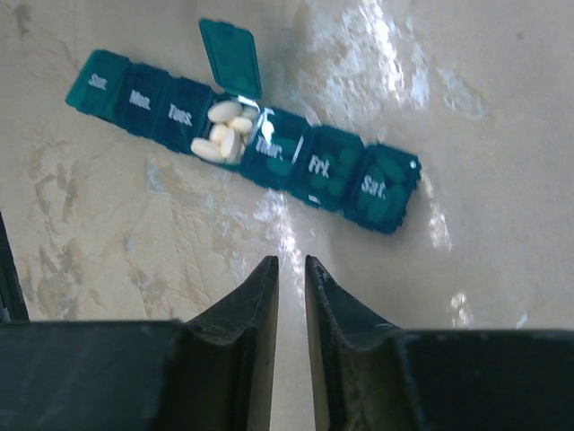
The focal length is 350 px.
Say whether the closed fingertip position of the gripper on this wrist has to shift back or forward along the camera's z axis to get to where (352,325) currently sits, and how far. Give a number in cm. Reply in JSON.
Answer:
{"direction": "back", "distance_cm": 7.2}

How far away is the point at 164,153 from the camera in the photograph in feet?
0.742

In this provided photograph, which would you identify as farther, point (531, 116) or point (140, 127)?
point (140, 127)

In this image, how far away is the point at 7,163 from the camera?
0.865 feet

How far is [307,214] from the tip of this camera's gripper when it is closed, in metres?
0.058

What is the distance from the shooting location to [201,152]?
0.619 ft

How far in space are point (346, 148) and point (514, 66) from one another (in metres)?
0.091

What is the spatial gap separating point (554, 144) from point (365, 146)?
91 mm

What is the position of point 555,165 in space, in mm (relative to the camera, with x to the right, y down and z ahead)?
(126, -27, 167)

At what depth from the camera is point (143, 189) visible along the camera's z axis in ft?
0.760

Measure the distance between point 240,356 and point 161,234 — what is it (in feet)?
0.652

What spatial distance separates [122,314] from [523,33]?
28.6 centimetres

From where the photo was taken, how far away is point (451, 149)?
180mm

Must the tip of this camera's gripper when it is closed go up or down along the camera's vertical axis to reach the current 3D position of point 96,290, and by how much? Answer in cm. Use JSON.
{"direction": "down", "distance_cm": 3.1}

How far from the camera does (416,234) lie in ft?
0.612

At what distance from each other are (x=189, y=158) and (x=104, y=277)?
0.346 ft

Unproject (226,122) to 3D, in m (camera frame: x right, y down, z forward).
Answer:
(-0.037, -0.054, 0.194)

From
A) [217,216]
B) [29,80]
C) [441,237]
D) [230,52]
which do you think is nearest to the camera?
[230,52]

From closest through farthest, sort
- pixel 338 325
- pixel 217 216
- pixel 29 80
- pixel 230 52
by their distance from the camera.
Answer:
pixel 338 325, pixel 230 52, pixel 217 216, pixel 29 80

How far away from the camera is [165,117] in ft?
0.648

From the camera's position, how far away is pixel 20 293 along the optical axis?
0.269 m

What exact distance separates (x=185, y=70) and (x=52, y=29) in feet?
0.372

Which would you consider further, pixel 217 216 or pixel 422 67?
pixel 217 216

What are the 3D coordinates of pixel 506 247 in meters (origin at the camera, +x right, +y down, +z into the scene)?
(0.106, 0.013, 0.175)

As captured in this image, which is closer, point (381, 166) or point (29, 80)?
point (381, 166)

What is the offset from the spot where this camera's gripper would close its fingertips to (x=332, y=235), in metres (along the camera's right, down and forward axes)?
(0.023, -0.010, 0.050)

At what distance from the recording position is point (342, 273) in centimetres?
19.9
